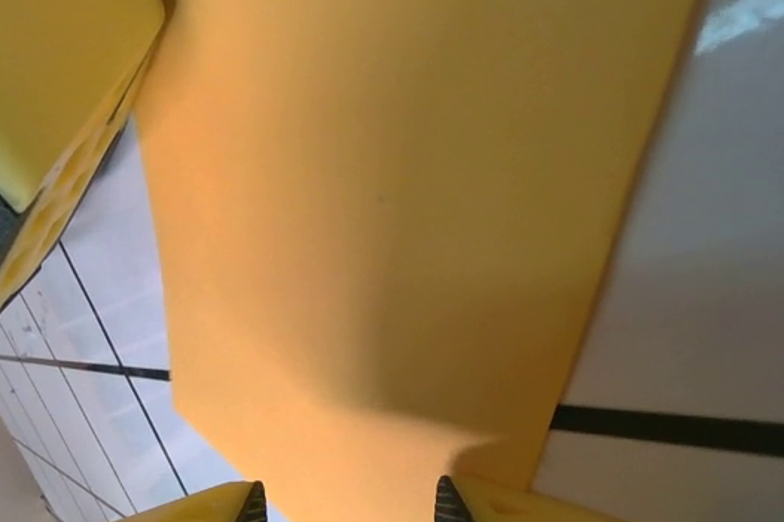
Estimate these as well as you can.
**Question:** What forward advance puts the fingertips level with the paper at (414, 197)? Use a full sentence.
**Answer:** Along the gripper's pointing direction, the paper at (414, 197) lies ahead of the fingertips by 0.5 cm.

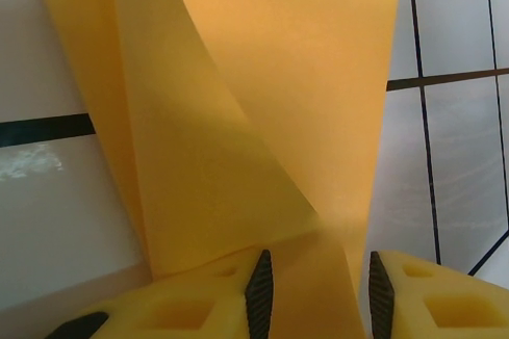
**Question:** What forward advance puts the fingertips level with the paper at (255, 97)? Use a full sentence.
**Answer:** Along the gripper's pointing direction, the paper at (255, 97) lies ahead of the fingertips by 2.3 cm.

